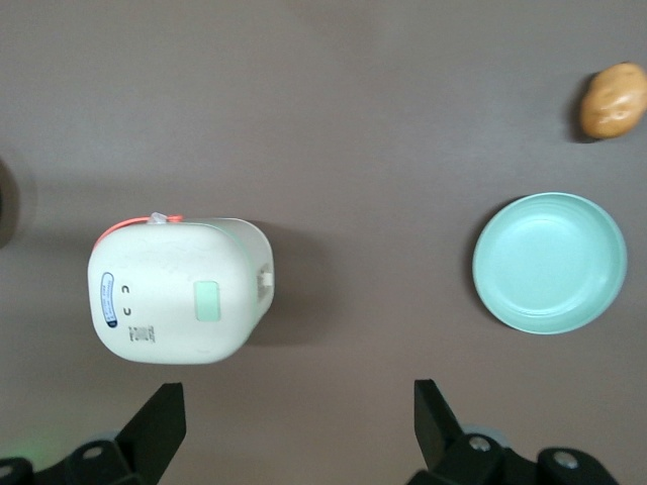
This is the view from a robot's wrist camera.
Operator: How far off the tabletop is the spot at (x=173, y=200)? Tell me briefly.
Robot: It's 0.0 cm up.
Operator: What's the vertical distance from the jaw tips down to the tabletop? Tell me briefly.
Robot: The tips are 42.4 cm up.
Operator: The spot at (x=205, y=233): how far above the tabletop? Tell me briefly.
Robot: It's 17.1 cm up.
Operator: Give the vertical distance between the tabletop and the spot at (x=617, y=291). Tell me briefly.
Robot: Its height is 2.3 cm.
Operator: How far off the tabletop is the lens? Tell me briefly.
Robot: It's 56.9 cm up.
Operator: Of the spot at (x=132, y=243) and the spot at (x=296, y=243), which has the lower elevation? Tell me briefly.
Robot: It's the spot at (x=296, y=243).
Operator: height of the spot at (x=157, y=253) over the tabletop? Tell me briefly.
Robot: Its height is 18.3 cm.
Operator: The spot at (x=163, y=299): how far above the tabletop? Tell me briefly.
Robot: Its height is 18.7 cm.
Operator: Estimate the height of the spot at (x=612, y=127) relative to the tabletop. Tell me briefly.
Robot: Its height is 4.7 cm.
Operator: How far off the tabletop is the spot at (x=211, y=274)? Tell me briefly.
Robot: It's 18.1 cm up.
